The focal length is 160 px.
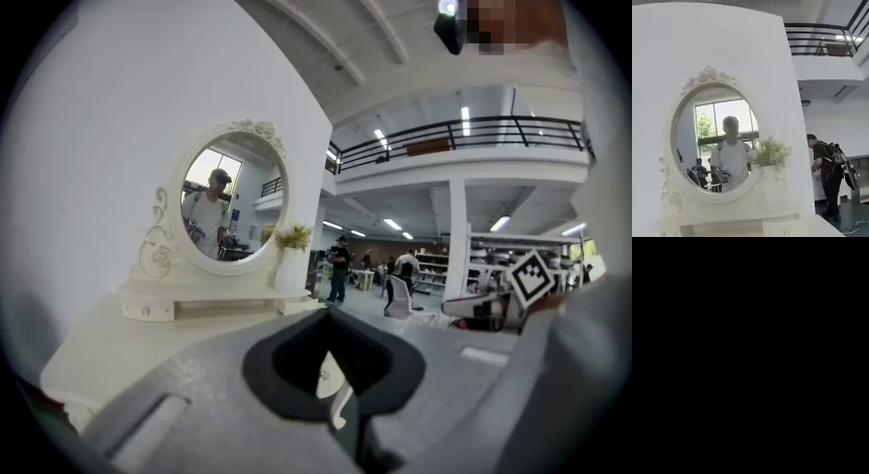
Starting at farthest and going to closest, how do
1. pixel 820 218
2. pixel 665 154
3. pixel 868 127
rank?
pixel 868 127 > pixel 665 154 > pixel 820 218

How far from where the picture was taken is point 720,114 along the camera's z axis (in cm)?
94.0

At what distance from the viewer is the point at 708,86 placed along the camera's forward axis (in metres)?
0.970

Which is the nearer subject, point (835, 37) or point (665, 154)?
point (665, 154)

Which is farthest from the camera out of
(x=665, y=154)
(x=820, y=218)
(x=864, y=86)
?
(x=864, y=86)

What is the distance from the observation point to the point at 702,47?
1033 millimetres

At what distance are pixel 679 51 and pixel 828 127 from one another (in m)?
3.789

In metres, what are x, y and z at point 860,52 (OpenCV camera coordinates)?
(2.086, -1.434, 2.818)

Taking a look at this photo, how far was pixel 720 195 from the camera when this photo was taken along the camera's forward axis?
0.750 metres

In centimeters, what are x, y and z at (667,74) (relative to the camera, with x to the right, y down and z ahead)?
(-51.0, -29.5, 98.1)

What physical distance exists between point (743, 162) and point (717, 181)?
180mm

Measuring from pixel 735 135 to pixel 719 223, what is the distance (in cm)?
47.9

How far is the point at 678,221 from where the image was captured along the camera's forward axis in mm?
660

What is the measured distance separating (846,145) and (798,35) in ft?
9.411

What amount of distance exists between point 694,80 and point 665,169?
0.539 meters

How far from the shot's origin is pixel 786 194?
2.519ft

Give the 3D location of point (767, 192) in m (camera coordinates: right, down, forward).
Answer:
(0.075, 0.331, 0.655)

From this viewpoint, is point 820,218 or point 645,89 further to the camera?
point 645,89

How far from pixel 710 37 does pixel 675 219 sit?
1135 millimetres

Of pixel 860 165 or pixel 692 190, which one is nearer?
pixel 692 190

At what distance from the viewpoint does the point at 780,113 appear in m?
0.905

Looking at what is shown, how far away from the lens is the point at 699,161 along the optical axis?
0.855 metres

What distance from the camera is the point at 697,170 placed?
83.4 centimetres
